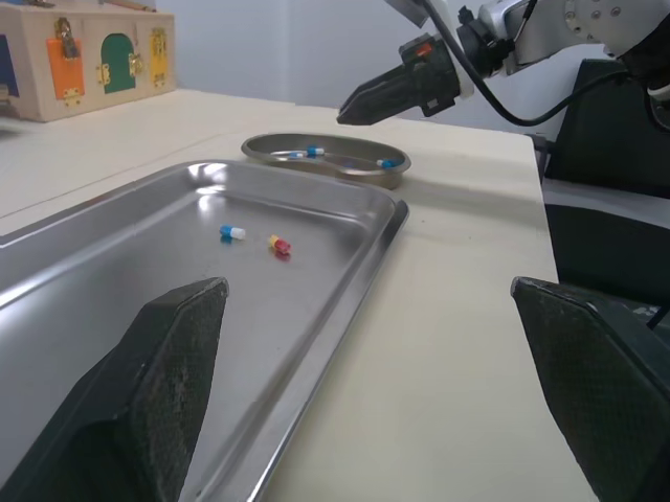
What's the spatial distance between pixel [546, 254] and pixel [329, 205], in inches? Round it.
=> 7
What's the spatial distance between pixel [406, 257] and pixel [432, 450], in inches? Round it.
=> 6
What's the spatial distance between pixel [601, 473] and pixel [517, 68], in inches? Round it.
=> 14
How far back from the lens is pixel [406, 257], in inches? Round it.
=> 12
